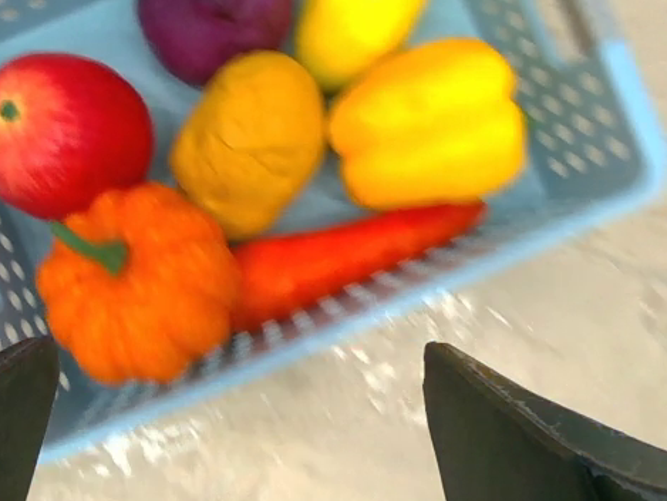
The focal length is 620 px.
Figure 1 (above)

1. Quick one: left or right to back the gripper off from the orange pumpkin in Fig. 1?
Right.
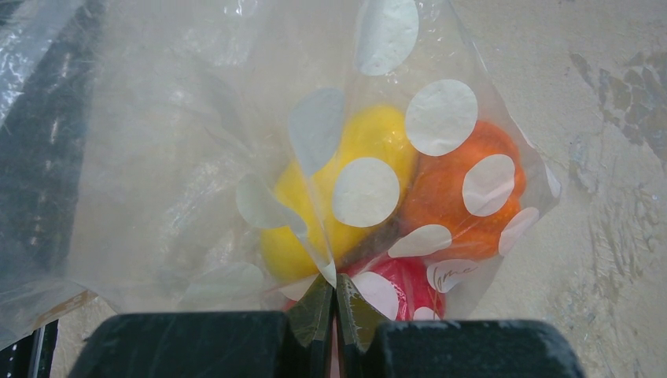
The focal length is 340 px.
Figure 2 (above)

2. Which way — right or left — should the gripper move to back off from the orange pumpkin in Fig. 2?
Left.
